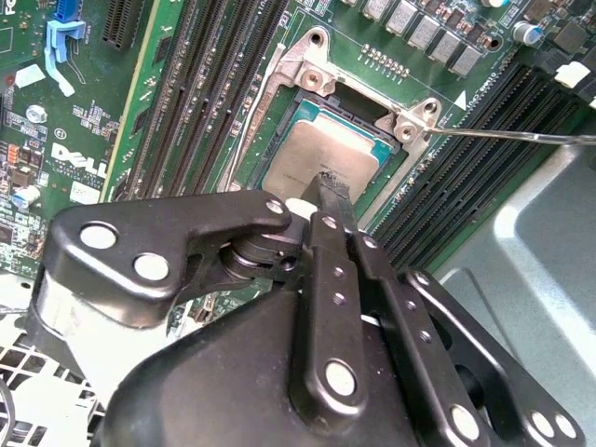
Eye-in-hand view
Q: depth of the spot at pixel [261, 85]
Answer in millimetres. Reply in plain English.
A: 151 millimeters, roughly.
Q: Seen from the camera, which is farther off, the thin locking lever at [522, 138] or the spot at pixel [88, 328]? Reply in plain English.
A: The thin locking lever at [522, 138], it's more distant.
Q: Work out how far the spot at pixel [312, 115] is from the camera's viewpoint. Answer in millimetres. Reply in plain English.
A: Its depth is about 153 millimeters.
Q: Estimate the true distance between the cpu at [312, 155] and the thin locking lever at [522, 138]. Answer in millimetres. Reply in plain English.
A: I get 79 millimeters.
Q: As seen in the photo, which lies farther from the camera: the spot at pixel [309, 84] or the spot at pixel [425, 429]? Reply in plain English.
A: The spot at pixel [309, 84] is more distant.
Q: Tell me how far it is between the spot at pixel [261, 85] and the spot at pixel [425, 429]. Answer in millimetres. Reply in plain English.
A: Straight line: 131 millimeters.
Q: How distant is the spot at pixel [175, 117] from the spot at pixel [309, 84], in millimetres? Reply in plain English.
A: I get 58 millimeters.
